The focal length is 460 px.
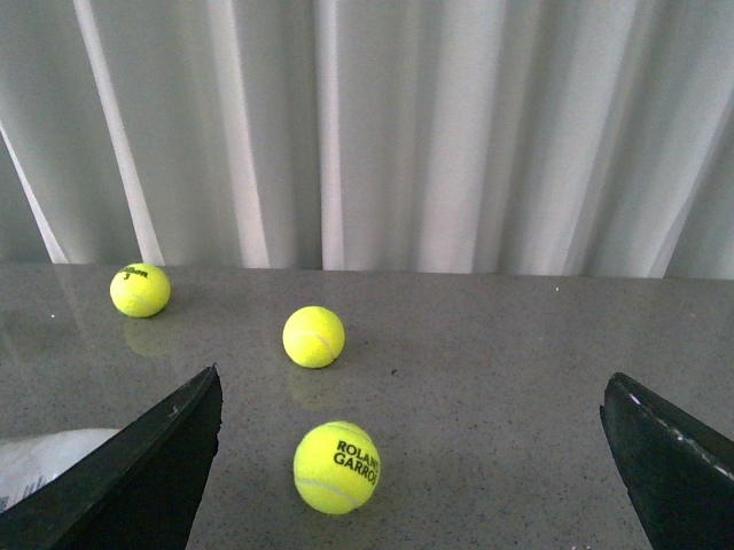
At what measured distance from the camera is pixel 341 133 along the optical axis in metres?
0.599

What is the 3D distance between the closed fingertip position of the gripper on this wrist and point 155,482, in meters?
0.051

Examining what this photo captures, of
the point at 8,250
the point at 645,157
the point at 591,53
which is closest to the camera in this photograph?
the point at 591,53

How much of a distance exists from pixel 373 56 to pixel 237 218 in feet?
0.969

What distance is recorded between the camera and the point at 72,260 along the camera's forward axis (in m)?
0.709

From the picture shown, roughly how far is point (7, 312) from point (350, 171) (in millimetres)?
488

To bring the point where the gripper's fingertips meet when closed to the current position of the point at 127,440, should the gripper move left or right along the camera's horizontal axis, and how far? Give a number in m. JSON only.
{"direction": "left", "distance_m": 0.047}

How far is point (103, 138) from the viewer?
62.9 cm

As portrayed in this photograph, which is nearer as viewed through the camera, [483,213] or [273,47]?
[273,47]

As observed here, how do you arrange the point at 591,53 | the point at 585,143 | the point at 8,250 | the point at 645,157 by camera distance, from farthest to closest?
the point at 8,250 → the point at 645,157 → the point at 585,143 → the point at 591,53

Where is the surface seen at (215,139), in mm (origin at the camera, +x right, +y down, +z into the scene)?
(-213, -198, 636)

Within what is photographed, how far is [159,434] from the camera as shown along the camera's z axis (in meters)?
0.076

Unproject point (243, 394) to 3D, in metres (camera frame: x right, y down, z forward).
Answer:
(-0.129, 0.119, 0.473)

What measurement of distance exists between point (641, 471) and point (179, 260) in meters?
0.726

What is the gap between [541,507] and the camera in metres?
0.371

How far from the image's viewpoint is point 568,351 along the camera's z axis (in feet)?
1.810

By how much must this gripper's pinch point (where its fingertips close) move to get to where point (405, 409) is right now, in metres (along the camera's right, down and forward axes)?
(0.030, 0.108, 0.361)

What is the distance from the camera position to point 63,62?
58.7 centimetres

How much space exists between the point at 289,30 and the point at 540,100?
13.56 inches

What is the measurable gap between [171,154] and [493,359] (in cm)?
51.6

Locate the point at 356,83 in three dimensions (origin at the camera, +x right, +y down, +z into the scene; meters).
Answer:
(-0.015, -0.251, 0.577)

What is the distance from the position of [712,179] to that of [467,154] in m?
0.360

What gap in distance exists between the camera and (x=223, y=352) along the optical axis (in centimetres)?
53.2

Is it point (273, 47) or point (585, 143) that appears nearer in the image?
point (273, 47)

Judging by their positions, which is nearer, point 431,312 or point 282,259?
point 431,312

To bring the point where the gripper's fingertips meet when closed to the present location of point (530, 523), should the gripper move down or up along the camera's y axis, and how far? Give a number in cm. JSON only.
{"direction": "down", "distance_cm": 17.0}

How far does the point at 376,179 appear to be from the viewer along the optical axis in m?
0.660
